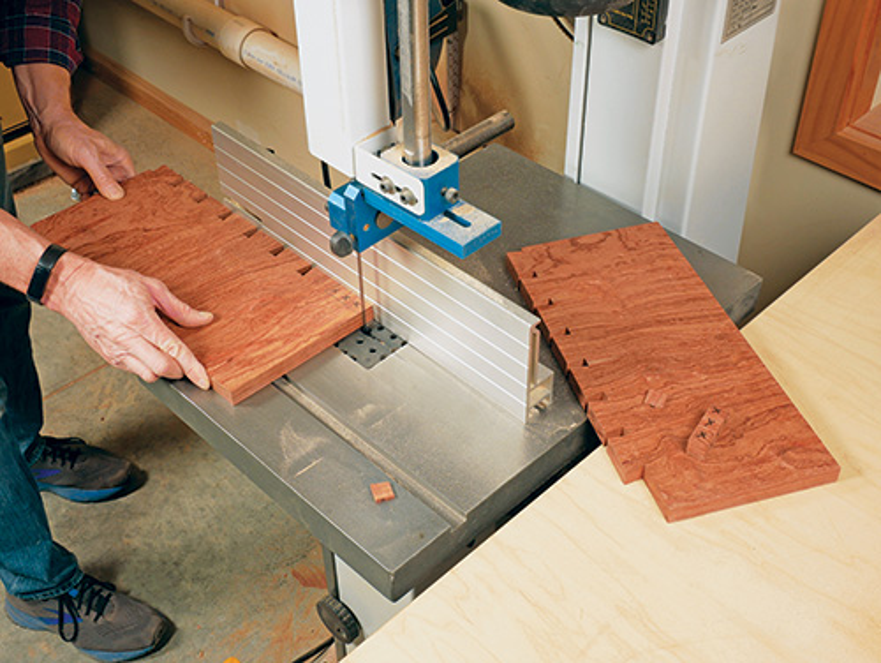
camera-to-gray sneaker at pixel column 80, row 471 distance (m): 3.46
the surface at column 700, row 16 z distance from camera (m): 2.46
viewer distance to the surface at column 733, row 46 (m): 2.52
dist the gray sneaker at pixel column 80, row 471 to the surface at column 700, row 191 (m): 1.64
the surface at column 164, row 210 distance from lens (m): 2.67
